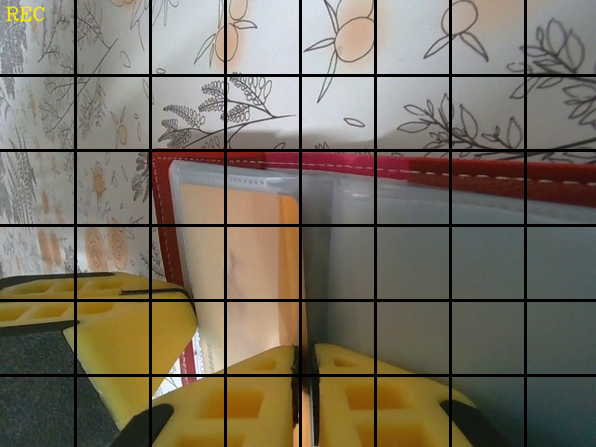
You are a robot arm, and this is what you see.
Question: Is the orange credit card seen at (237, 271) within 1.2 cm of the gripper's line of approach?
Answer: nope

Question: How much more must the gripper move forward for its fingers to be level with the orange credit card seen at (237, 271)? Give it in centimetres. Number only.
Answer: 1.8

